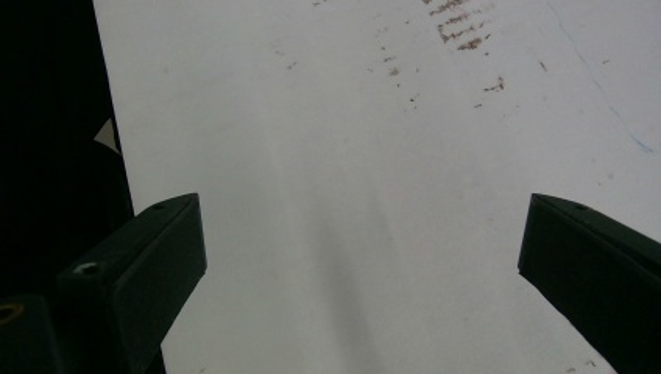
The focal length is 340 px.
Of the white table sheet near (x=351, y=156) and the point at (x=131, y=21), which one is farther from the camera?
The point at (x=131, y=21)
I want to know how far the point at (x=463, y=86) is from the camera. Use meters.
0.215 meters
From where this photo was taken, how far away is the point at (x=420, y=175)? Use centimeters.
20.3 centimeters
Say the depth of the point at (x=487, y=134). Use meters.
0.207 meters
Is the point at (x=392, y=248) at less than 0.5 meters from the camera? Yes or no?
Yes
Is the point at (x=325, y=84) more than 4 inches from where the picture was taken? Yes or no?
Yes
